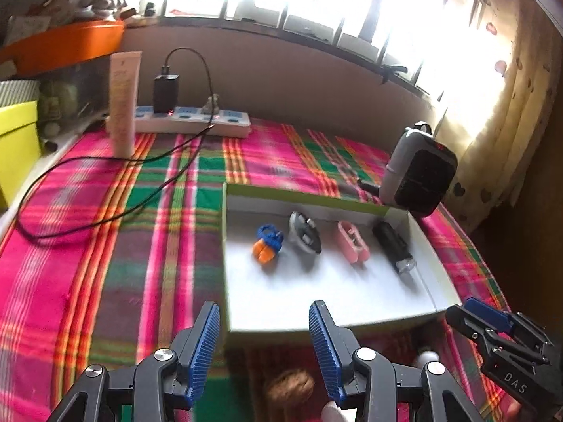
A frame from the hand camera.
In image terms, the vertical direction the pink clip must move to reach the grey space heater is up.
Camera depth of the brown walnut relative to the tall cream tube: closer.
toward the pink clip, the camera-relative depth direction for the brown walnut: farther
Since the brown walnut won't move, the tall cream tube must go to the right in the image to meet it.
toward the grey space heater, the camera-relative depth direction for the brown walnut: farther
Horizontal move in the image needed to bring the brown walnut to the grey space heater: right.
